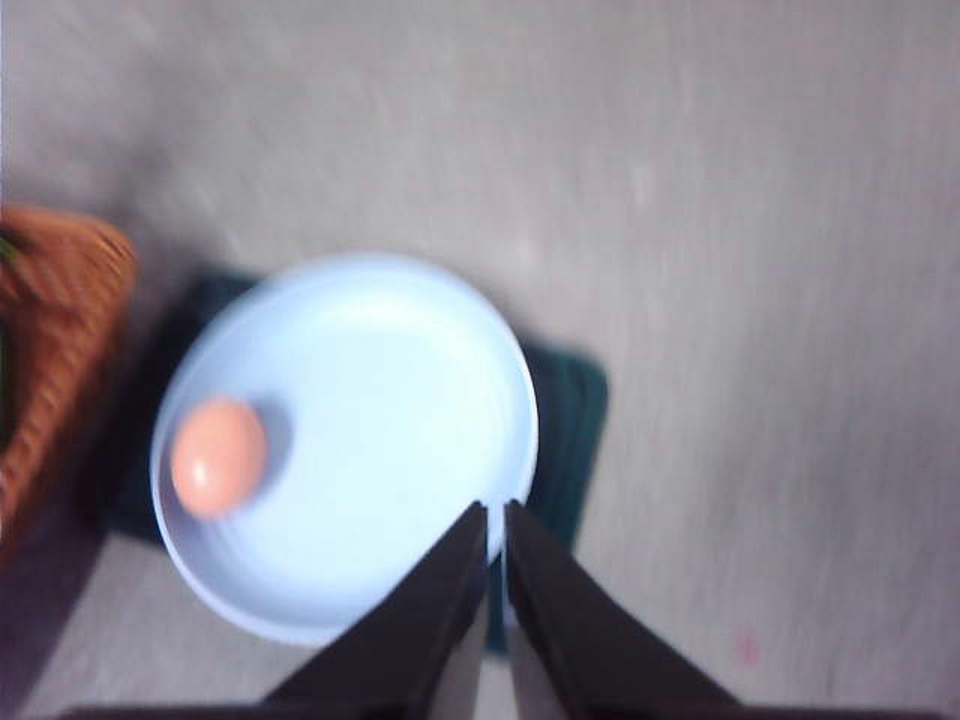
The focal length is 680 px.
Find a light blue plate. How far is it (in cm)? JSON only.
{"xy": [384, 378], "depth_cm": 38.1}
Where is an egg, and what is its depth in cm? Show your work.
Location: (218, 458)
Edge pixels: (219, 398), (219, 515)
Size in the image = 515 − 398 = 117 px
Actual size ≈ 5.8 cm
Distance = focal length × actual size ÷ size in the image = 680 × 5.8 ÷ 117 = 33.7 cm
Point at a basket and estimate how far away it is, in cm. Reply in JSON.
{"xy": [65, 293], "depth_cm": 40.9}
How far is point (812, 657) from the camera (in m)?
0.315
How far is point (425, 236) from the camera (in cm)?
43.2
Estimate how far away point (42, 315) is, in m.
0.418
